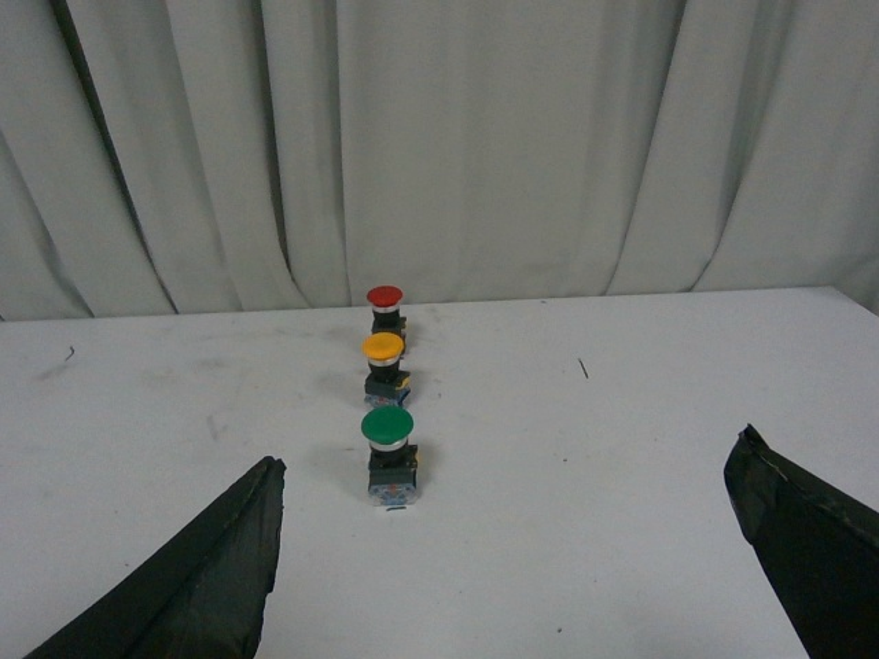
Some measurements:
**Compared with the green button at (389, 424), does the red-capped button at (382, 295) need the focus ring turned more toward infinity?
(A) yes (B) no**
A

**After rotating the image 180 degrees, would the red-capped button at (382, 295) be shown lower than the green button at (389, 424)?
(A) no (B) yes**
B

